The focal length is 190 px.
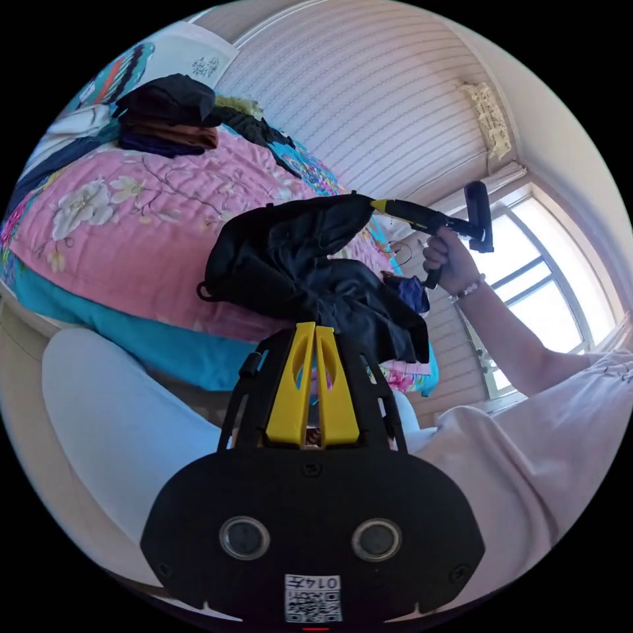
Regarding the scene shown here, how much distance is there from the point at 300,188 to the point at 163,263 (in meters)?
0.639

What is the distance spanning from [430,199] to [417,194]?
0.693 feet

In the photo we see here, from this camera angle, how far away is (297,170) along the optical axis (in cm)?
79.5

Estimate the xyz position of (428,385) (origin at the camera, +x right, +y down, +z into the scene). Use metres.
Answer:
(0.636, 0.359, 0.939)

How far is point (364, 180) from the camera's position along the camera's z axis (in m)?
1.675

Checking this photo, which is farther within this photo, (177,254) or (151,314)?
(177,254)

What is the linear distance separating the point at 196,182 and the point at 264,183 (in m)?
0.244

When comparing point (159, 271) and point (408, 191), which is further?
point (408, 191)

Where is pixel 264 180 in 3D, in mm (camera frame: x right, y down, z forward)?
(-169, -439, 461)

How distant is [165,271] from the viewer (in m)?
0.190

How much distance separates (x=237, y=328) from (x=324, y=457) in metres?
0.233

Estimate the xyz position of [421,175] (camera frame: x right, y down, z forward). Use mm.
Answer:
(1170, -1688, 1530)

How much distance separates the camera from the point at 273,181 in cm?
49.8

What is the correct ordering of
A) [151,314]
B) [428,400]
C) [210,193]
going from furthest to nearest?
[428,400], [210,193], [151,314]

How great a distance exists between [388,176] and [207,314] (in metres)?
2.319

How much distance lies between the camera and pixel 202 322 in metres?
0.215

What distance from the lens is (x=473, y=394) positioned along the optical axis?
4.047ft

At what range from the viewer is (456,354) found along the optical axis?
56.93 inches

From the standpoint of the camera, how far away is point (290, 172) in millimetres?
680

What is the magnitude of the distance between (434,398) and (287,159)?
85.02 inches

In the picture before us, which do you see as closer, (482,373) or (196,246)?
(196,246)

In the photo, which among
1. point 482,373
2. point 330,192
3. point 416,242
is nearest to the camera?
point 330,192

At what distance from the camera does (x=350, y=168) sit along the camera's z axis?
1.548 m
